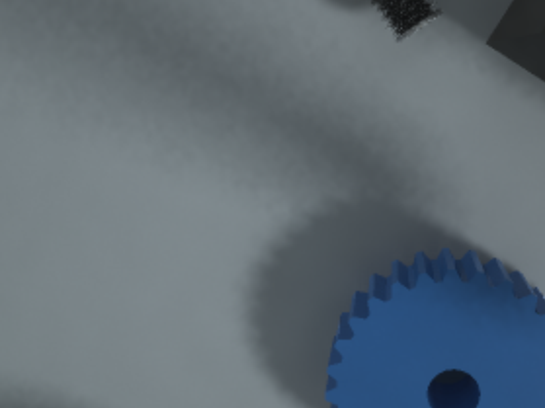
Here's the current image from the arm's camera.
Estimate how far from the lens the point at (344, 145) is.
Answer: Around 0.153 m.
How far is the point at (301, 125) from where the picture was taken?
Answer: Around 0.154 m.
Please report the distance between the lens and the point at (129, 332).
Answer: Around 0.166 m.
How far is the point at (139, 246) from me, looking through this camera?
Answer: Around 0.163 m.
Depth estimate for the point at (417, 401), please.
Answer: Around 0.143 m.
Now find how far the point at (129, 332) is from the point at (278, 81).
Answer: Around 0.059 m.
